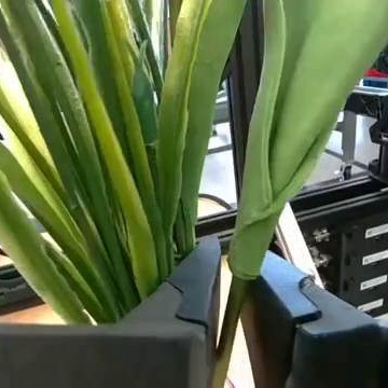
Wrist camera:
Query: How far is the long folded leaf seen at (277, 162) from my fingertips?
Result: ~4.2 centimeters
